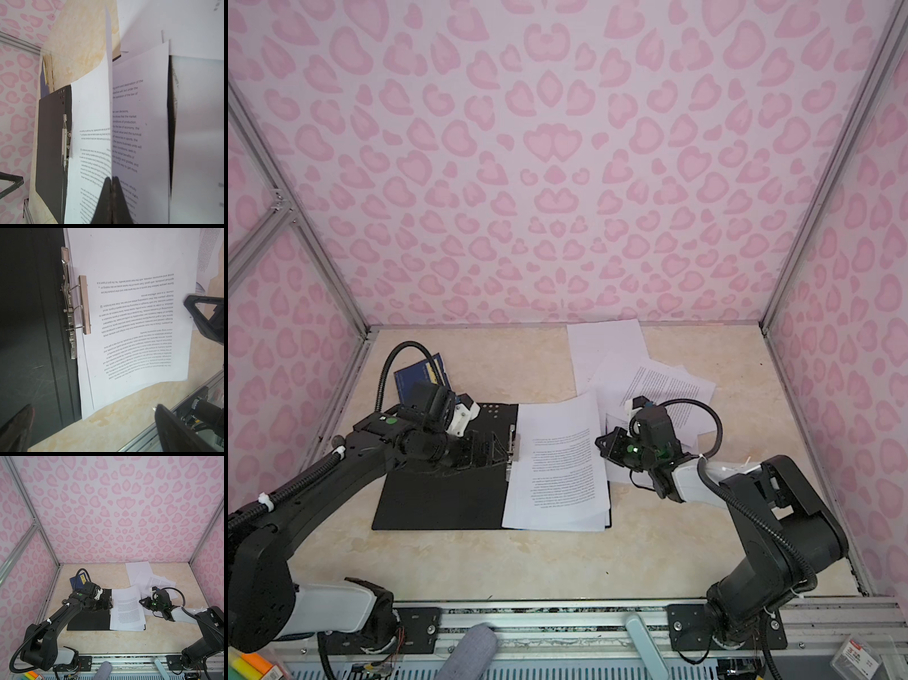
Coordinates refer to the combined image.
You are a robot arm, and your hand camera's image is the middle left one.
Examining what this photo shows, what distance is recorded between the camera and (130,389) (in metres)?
0.274

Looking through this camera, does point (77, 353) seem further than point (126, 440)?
No

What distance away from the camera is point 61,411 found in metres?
0.182

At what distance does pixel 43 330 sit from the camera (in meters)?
0.147

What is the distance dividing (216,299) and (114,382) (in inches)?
8.27

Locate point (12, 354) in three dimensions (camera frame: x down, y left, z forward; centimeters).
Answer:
(1.6, 11.5, 12.8)

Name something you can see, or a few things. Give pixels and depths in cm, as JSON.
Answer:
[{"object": "top sheet", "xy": [132, 354], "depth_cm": 25.5}, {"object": "metal clip", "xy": [84, 305], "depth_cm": 15.5}]

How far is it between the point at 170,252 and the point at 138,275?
0.090 metres

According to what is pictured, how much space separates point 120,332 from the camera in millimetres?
227

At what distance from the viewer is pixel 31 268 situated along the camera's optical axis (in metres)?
0.127

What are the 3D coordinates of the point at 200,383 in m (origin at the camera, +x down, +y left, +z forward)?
(0.148, -0.315, 0.510)

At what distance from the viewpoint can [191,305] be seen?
0.235 m

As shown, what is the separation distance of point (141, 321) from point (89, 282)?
0.126 meters

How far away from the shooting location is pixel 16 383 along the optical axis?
0.445 feet

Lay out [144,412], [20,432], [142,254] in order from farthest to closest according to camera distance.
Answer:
[144,412], [142,254], [20,432]

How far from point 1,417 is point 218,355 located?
2.334ft

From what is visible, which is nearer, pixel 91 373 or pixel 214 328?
pixel 91 373

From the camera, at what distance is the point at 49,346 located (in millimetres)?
155
